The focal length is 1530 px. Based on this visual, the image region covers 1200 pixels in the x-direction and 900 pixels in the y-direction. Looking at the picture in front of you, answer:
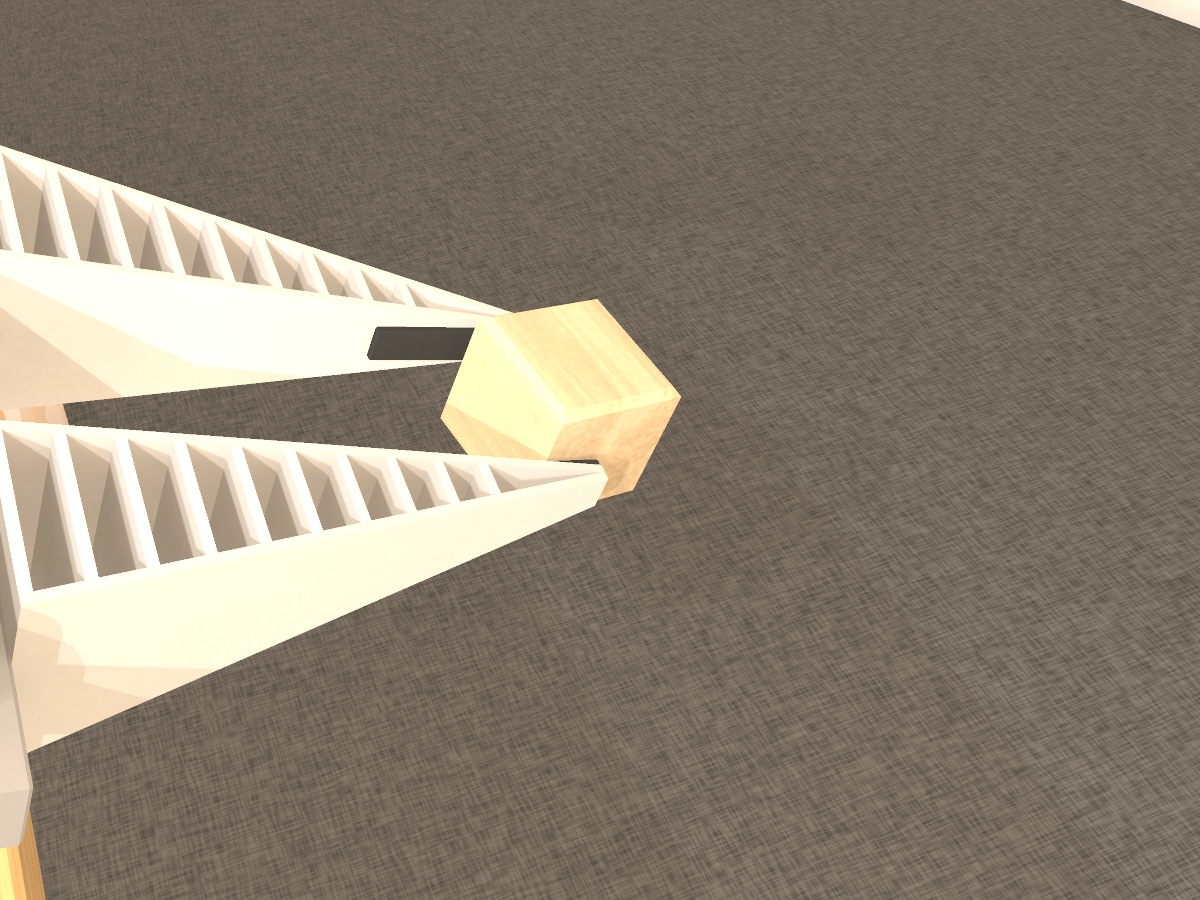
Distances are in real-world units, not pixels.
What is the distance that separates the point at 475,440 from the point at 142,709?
97.3 centimetres

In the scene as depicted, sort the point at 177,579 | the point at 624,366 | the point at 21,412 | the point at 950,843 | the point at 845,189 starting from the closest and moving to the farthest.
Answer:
the point at 177,579, the point at 624,366, the point at 950,843, the point at 21,412, the point at 845,189

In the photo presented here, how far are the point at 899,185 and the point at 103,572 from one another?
5.180 feet

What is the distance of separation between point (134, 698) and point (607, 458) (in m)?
0.083

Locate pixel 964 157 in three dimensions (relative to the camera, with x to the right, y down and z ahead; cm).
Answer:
(41.5, -33.3, 173.8)

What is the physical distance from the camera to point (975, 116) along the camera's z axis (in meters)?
1.810

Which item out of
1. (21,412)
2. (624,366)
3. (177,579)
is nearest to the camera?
(177,579)

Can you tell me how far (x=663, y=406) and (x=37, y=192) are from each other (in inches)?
3.92

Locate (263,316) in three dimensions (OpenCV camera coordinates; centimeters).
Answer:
(-5.1, -2.0, 23.0)

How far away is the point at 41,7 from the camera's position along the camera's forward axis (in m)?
2.082

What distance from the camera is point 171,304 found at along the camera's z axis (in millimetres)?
221

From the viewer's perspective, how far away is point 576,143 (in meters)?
1.776

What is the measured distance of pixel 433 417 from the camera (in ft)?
4.586

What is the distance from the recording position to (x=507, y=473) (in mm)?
225

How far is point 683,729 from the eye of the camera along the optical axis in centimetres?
111.9

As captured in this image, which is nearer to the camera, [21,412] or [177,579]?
[177,579]

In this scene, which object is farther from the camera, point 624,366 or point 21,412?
point 21,412

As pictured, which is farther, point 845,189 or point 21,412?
point 845,189

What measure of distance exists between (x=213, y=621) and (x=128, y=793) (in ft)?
3.157

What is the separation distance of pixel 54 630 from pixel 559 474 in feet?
0.269

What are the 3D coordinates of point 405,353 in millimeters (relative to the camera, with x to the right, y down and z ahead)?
(-31, -15, 245)

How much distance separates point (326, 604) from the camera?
206 mm

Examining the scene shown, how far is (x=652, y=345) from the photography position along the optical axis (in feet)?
4.843
